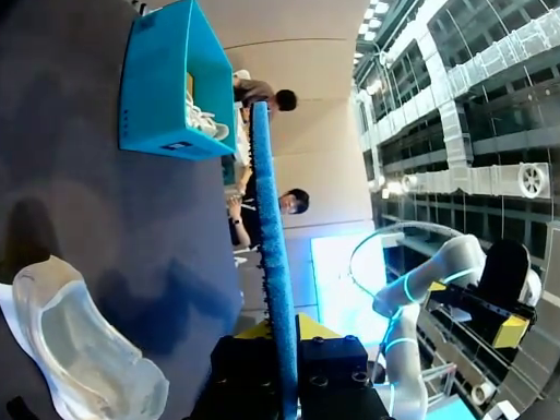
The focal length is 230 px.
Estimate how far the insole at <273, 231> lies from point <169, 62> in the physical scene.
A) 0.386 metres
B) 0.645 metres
A
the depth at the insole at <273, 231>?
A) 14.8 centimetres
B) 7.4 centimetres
B
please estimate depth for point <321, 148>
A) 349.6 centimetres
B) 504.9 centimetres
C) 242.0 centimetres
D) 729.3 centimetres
C
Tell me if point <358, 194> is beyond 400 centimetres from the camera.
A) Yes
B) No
B
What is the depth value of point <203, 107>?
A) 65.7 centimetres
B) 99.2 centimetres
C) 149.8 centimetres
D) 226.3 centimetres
A
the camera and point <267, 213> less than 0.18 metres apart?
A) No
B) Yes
B
